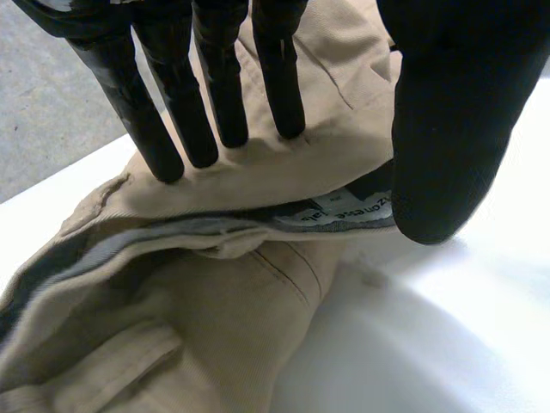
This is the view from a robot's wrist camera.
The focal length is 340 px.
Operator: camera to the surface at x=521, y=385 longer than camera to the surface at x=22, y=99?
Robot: no
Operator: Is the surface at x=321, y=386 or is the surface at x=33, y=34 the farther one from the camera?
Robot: the surface at x=33, y=34
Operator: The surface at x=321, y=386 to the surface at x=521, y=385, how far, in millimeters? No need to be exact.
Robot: 135 mm
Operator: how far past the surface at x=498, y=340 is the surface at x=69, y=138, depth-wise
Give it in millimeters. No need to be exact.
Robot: 403 mm
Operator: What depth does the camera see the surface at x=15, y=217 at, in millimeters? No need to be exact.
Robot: 548 mm
